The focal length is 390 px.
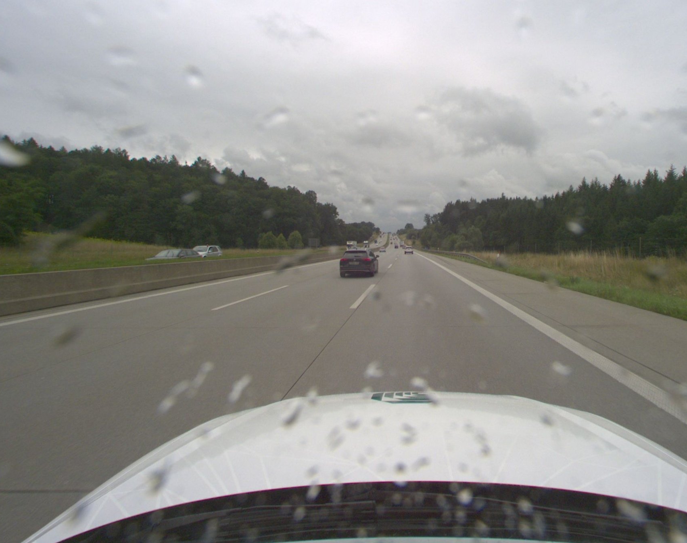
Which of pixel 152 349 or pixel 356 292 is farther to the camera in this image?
pixel 356 292

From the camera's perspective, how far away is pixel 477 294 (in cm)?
1179

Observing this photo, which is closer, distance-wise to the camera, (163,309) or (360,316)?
(360,316)

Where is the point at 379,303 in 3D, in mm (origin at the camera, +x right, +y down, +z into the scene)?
(1034, 826, 10555)

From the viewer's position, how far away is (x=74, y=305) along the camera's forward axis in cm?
1236

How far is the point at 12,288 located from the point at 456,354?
1133 centimetres

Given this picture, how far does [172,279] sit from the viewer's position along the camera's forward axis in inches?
691

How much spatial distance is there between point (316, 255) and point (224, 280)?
23741 millimetres

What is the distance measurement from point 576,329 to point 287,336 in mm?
5100

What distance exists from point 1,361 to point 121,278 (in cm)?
881

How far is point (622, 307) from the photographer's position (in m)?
8.42

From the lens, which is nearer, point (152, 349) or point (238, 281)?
point (152, 349)

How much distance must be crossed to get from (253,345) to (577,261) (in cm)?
2165

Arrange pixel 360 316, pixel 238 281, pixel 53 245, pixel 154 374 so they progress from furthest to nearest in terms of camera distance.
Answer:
pixel 53 245, pixel 238 281, pixel 360 316, pixel 154 374

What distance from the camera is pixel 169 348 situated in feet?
21.5

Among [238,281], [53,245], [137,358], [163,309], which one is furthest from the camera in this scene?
[53,245]

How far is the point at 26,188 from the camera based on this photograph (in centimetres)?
4707

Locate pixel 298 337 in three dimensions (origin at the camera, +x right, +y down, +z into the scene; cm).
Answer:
(-71, 109, 693)

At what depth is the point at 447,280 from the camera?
16545 mm

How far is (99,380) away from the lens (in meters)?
5.17

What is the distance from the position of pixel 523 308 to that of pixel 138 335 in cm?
800

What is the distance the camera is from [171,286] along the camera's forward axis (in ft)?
57.1

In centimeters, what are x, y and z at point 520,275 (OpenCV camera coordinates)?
(868, 22, 1802)
